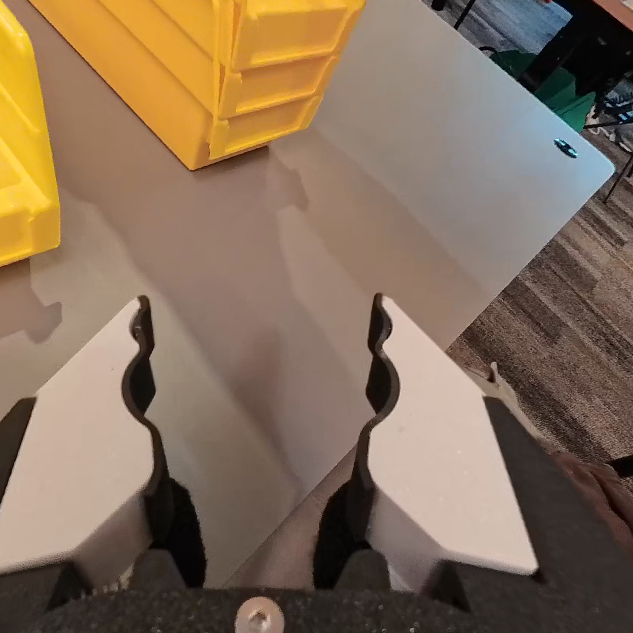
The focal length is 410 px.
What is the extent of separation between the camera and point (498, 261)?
367 mm

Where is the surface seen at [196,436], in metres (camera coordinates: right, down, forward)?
(-0.056, 0.056, 0.178)

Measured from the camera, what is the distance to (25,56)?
0.12m

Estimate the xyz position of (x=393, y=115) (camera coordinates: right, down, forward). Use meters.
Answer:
(0.070, -0.196, 0.431)

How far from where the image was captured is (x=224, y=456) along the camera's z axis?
179 mm

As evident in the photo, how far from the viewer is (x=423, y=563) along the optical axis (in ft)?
0.21

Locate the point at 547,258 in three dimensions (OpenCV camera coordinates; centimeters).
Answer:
(93.9, -22.8, 186.1)

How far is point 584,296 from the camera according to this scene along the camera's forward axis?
1.82m

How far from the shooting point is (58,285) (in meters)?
0.19

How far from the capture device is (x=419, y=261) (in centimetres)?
32.1

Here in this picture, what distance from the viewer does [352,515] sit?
0.261 ft

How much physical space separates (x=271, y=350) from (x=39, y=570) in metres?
0.17

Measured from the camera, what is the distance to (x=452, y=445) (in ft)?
0.27

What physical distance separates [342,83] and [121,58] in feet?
0.76

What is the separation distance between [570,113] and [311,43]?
2278 millimetres

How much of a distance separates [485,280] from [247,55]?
23.7cm

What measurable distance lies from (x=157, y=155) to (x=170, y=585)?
26.7 centimetres
